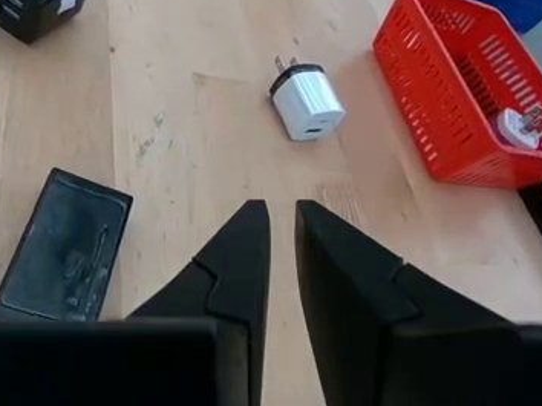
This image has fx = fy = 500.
[INFO] the white plug adapter at <302, 94> span across: 0.034 metres.
[INFO] the white plug adapter at <302, 94> depth estimate: 0.275 metres.
